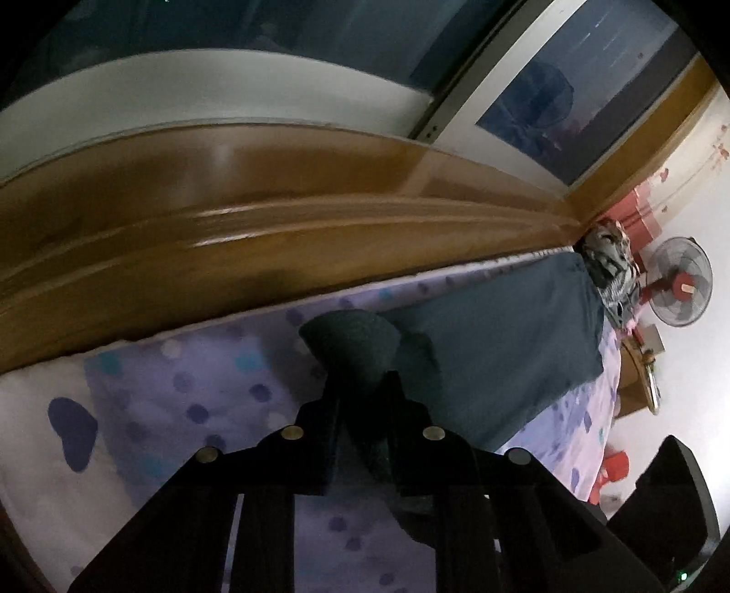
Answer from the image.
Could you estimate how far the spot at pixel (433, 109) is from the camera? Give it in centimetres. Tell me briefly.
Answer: Close to 26.3 cm.
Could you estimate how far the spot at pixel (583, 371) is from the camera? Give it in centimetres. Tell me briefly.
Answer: Close to 34.2 cm.
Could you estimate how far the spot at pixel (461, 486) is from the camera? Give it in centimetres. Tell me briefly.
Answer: Close to 5.7 cm.
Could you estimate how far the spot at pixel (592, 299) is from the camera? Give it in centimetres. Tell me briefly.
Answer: Close to 51.2 cm.
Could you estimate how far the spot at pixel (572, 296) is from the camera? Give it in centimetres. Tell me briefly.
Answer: Close to 44.1 cm.
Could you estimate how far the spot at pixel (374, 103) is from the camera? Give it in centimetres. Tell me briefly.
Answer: Close to 23.9 cm.
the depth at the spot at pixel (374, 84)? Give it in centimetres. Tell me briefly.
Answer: 22.1 cm or so.
